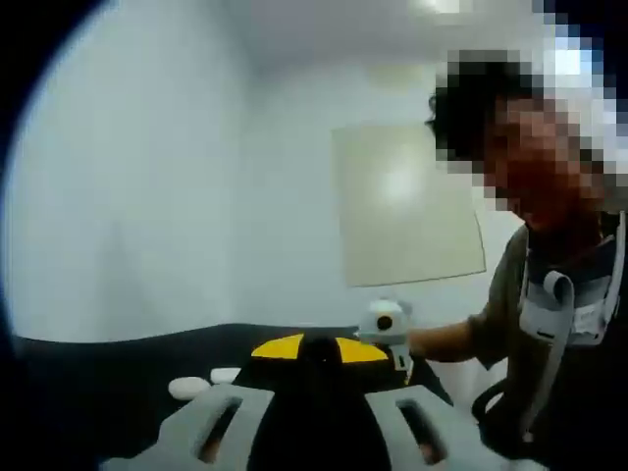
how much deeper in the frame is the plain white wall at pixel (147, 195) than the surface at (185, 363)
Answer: 6.8 inches
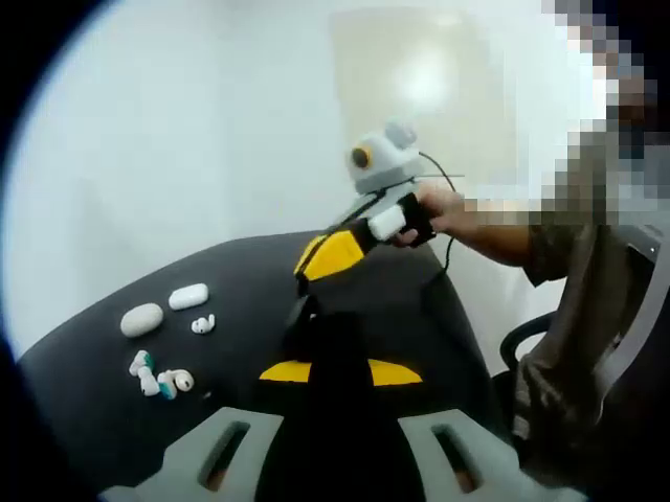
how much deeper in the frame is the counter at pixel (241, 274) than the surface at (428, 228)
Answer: 4.2 inches
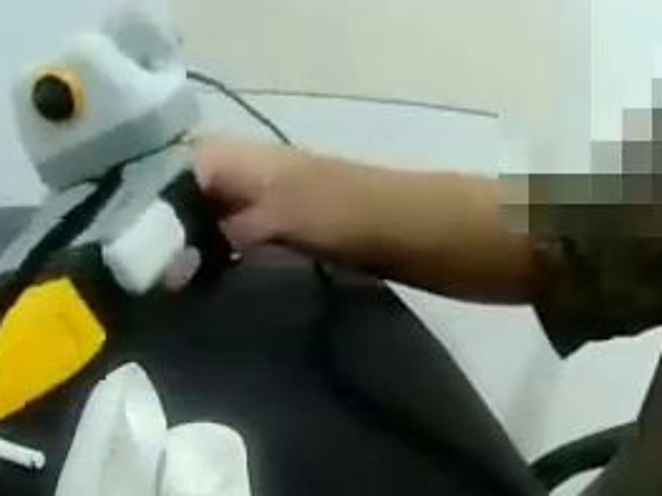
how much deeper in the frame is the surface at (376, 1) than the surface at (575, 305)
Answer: 15.5 inches
